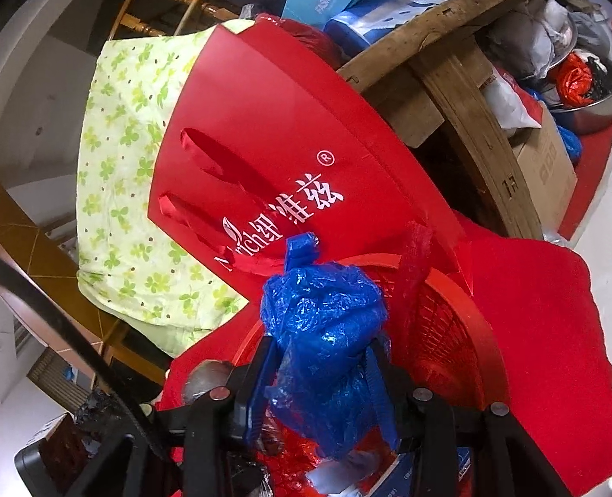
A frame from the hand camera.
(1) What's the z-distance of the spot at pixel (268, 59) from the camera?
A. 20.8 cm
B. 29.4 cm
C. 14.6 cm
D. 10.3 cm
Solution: C. 14.6 cm
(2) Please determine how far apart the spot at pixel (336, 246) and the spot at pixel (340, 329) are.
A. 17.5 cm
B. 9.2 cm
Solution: A. 17.5 cm
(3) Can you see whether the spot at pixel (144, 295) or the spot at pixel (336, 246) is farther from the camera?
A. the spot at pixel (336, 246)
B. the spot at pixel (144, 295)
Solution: B. the spot at pixel (144, 295)
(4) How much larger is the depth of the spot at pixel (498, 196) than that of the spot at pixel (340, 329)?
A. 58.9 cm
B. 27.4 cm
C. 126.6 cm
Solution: B. 27.4 cm
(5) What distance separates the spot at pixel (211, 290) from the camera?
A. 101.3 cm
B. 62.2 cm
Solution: A. 101.3 cm
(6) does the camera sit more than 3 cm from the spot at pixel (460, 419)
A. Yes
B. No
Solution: A. Yes
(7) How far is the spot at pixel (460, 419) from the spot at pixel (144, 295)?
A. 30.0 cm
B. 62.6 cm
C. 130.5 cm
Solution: C. 130.5 cm
